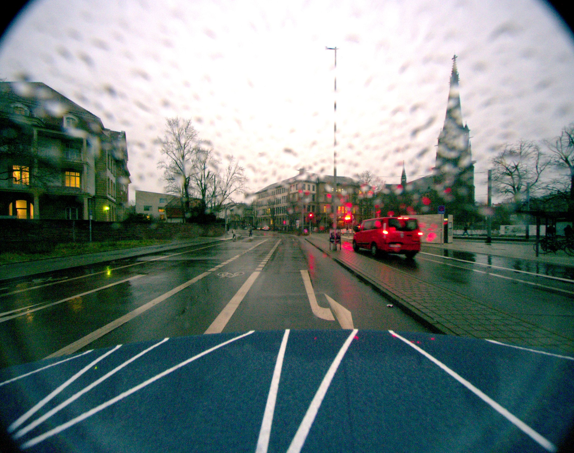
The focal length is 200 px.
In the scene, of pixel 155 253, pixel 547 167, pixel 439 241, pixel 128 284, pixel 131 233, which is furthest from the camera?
pixel 547 167

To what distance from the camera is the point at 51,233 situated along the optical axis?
1963 centimetres

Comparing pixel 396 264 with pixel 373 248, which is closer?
pixel 396 264

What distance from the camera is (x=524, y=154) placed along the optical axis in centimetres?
4378

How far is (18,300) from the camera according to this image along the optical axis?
16.7 ft

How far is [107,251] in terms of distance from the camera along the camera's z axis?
13.4 meters

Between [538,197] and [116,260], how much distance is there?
6268 centimetres

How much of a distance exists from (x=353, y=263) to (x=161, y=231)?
26.8 m

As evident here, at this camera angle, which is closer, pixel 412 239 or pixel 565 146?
pixel 412 239

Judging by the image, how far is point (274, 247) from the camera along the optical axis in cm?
1718

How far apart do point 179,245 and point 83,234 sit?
37.9 ft

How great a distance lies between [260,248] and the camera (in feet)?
53.2

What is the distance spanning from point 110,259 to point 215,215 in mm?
22981

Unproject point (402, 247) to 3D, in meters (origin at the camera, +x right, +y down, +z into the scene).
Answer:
(4.86, 0.80, 8.60)

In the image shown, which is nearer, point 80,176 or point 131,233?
point 131,233

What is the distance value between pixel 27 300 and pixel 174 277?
3.32m

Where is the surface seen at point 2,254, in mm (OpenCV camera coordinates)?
(-16183, 1437, 11419)

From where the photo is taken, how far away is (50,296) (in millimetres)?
5412

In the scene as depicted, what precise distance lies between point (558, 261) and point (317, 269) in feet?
42.2

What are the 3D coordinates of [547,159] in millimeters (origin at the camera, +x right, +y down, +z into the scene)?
(54257, -14591, 42232)

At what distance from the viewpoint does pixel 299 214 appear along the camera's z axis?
254ft

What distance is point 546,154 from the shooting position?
43.2 meters

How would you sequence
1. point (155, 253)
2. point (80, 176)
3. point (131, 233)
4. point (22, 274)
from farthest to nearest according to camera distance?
point (80, 176), point (131, 233), point (155, 253), point (22, 274)
